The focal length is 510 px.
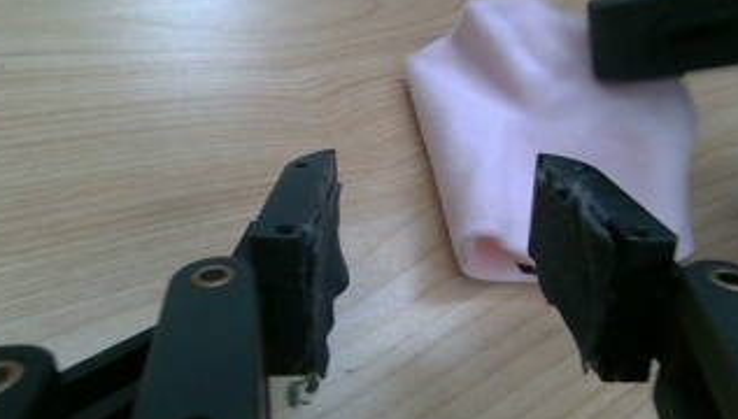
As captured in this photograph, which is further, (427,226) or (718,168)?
(718,168)

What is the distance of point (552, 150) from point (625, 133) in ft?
0.066

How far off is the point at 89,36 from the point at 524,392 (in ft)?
0.529

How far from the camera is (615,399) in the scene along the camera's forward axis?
0.431 feet

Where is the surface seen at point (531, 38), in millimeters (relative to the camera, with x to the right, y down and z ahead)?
(50, -53, 151)

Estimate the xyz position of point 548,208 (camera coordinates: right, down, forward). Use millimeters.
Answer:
(33, 0, 91)

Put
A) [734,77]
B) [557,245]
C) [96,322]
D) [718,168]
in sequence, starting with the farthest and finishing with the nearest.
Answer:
[734,77] → [718,168] → [96,322] → [557,245]

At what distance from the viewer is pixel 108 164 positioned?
0.434ft

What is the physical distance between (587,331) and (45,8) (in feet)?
0.575

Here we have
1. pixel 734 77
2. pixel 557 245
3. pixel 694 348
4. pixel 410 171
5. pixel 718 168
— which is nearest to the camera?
pixel 694 348

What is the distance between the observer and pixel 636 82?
0.138 metres

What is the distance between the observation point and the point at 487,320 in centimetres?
13.5

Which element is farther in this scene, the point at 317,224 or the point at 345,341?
the point at 345,341

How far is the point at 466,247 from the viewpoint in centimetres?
13.3

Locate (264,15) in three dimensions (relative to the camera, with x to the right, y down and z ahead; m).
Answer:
(-0.038, -0.070, 0.180)

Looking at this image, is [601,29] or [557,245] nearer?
[557,245]

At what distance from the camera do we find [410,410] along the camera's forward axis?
0.117 meters

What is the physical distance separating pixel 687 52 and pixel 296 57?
11.8 centimetres

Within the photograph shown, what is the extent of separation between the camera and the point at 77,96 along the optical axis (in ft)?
0.465

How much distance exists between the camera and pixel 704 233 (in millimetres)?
175

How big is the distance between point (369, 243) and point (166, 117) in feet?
0.224

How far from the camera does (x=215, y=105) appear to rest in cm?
15.2

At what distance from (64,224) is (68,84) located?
46 millimetres
